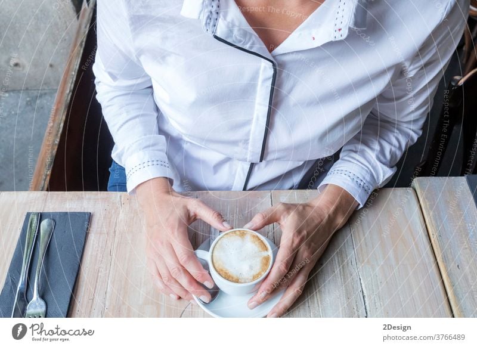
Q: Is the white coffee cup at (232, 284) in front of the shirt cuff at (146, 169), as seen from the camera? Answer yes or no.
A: Yes.
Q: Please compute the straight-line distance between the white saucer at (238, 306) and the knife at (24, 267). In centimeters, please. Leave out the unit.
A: 33.1
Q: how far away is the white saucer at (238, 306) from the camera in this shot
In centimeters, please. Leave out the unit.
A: 92.9
